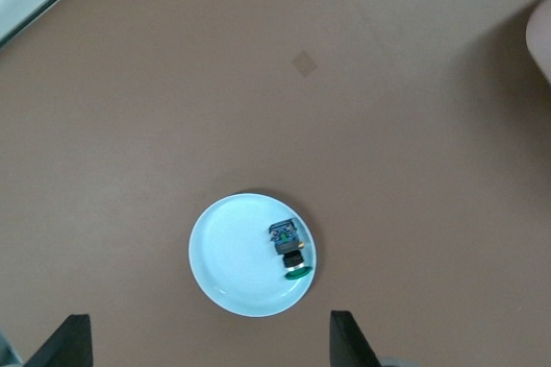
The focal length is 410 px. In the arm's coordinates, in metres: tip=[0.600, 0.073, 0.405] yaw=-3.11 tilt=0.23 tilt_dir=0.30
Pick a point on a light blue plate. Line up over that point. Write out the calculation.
Light blue plate: at (236, 264)
Going straight down, the gripper lands at: (296, 168)
Offset right in the image ≈ -0.087 m
Offset up in the image ≈ -0.143 m
Image right, in the arm's axes = (cos(yaw), sin(yaw)) = (cos(-3.11), sin(-3.11)) = (-1.000, -0.032)
Image up, in the arm's axes = (-sin(yaw), cos(yaw)) = (0.032, -1.000)
Move = offset right * image right + offset up * image up = -0.087 * (-1.000, -0.032) + (-0.143) * (0.032, -1.000) = (0.082, 0.146) m
Goal = tip + move = (0.600, 0.073) + (0.082, 0.146) = (0.682, 0.219) m
Distance to move = sqrt(0.082^2 + 0.146^2) = 0.167 m
Lined up already (within 0.02 m)? 0.167 >= 0.02, so no
